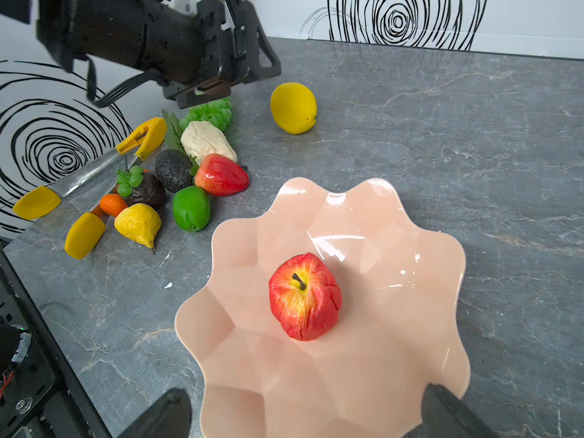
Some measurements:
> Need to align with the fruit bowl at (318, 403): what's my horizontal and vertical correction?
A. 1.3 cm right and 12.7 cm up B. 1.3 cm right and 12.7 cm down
B. 1.3 cm right and 12.7 cm down
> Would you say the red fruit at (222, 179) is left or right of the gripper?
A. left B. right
A. left
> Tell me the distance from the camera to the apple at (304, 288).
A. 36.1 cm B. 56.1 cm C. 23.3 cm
C. 23.3 cm
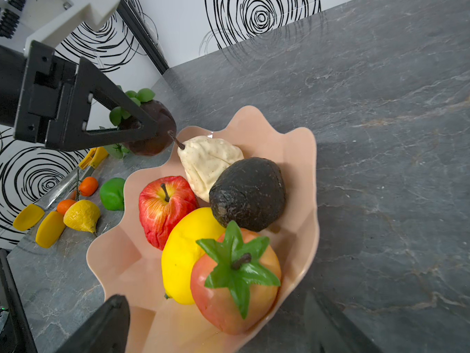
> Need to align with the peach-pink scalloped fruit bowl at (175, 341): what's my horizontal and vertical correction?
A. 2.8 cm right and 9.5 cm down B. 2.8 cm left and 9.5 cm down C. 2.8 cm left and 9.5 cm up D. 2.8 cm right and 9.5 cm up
B. 2.8 cm left and 9.5 cm down
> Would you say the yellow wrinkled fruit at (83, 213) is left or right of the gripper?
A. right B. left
B. left
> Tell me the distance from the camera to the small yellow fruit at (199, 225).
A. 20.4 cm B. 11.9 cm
A. 20.4 cm
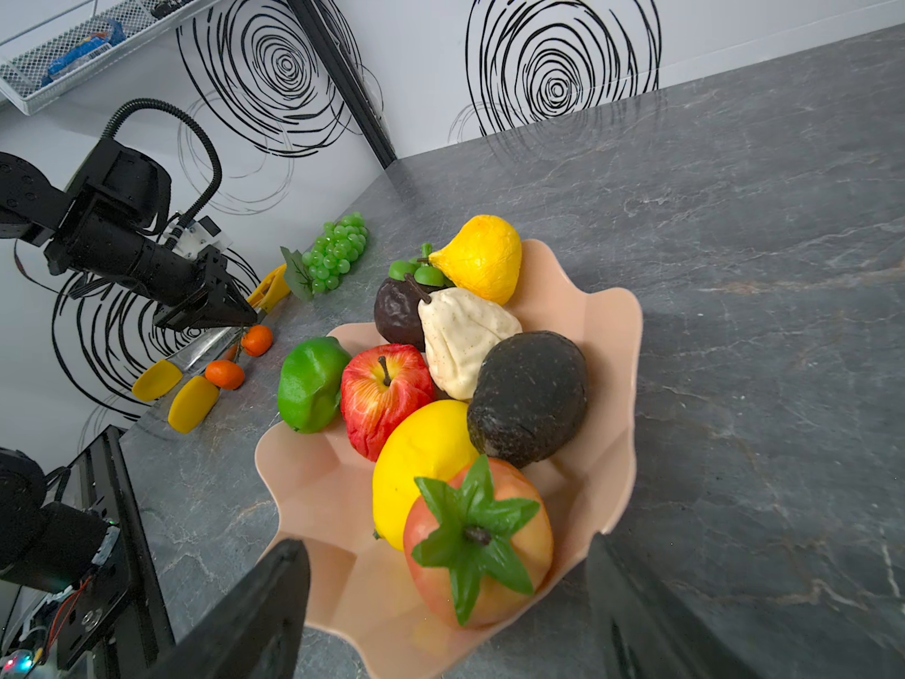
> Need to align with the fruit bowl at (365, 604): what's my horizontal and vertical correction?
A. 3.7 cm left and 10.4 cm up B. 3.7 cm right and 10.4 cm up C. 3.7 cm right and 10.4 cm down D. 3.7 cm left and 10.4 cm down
D. 3.7 cm left and 10.4 cm down
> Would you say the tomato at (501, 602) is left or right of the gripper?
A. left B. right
B. right
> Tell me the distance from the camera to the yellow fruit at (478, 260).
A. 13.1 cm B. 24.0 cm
B. 24.0 cm
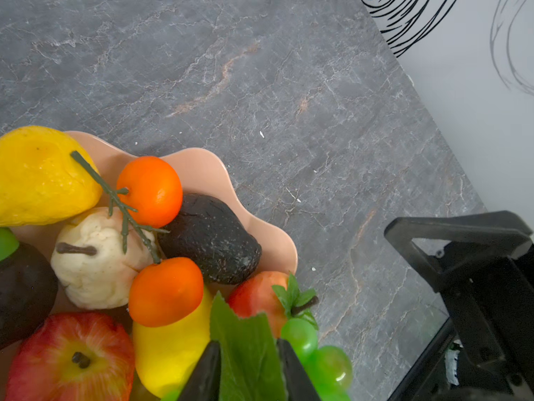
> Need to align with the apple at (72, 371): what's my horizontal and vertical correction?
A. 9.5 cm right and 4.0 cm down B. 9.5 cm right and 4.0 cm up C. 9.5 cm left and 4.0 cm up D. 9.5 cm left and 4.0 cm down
D. 9.5 cm left and 4.0 cm down
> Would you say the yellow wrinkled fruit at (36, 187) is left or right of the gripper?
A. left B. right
A. left
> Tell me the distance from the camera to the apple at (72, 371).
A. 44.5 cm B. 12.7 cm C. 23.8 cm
B. 12.7 cm
